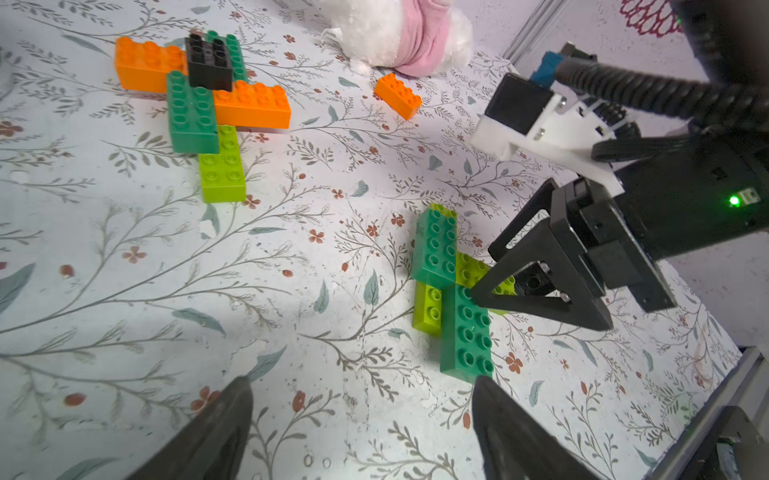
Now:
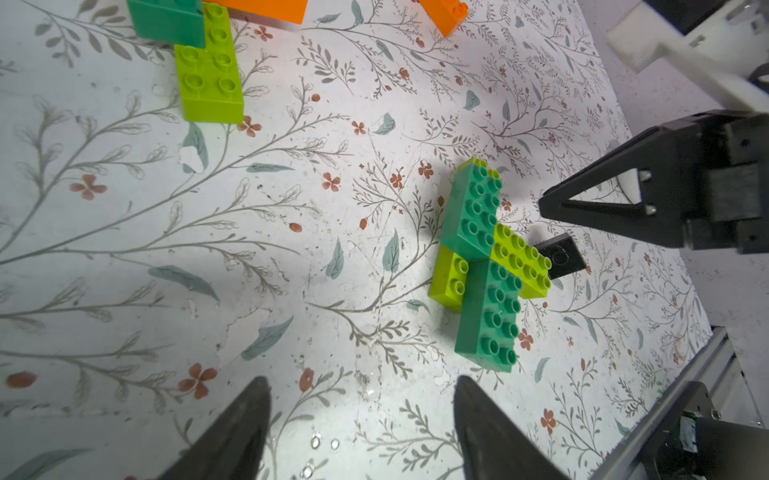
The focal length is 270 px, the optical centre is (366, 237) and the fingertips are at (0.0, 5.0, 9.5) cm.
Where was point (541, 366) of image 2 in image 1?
[535, 389]
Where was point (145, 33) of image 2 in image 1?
[179, 149]
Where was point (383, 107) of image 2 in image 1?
[357, 176]
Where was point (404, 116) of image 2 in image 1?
[375, 181]
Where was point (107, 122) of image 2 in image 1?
[150, 209]
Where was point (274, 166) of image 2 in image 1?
[270, 228]
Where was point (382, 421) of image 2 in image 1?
[371, 442]
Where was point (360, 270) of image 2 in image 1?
[343, 305]
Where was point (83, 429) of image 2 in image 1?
[115, 440]
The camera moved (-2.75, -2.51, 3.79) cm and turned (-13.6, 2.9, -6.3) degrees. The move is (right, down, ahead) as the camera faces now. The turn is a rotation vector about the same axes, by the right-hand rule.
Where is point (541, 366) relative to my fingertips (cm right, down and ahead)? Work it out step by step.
Same point in image 1: (535, 389)
Lens distortion: small
With the camera's turn undone = (535, 389) rotated by (13.6, -2.9, 6.3) degrees = (489, 325)
Shift in x = 489 - 541 = -52 px
Pixels from centre = 489 - 366 = 123 px
Depth = (focal length * move right - pixels from centre * move ahead) / shift = (270 * (-2.75) - 123 * 3.79) / (-52) = (-742.5 - 466.17) / (-52) = -1208.67 / (-52) = 23.2 cm
Right of the camera ~ 15.2 cm
Down from the camera ~ 10.5 cm
Offset = (right, down, depth) - fingertips = (15.2, 10.5, 23.2) - (0.0, 5.0, 9.5) = (15.2, 5.5, 13.7) cm
If I closed now, would that point be between the fingertips? no
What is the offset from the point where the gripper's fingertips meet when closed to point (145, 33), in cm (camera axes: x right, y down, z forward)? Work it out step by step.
Same point in image 1: (179, 149)
Lens distortion: small
With the camera's turn undone = (179, 149) rotated by (13.6, -2.9, 6.3) degrees = (148, 39)
Shift in y = 39 - 33 = 6 px, too small to triangulate
Depth by eye ~ 14.3 cm
Right of the camera ~ -11.7 cm
Down from the camera ~ -10.2 cm
Offset = (right, down, depth) - fingertips = (-11.7, -10.2, 14.3) - (0.0, 5.0, 9.5) = (-11.7, -15.2, 4.8) cm
If I closed now, would that point be between the fingertips? no
